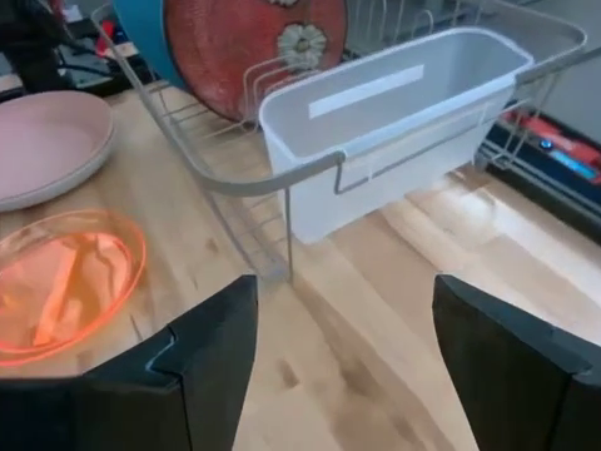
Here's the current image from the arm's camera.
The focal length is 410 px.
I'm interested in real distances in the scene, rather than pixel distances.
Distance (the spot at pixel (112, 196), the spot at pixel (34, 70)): 0.255 metres
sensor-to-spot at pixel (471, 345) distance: 0.084 metres
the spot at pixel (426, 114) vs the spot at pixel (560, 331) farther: The spot at pixel (426, 114)
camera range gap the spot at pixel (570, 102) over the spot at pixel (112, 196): 1.495 metres
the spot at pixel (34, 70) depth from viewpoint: 0.549 metres
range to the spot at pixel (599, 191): 0.999 metres
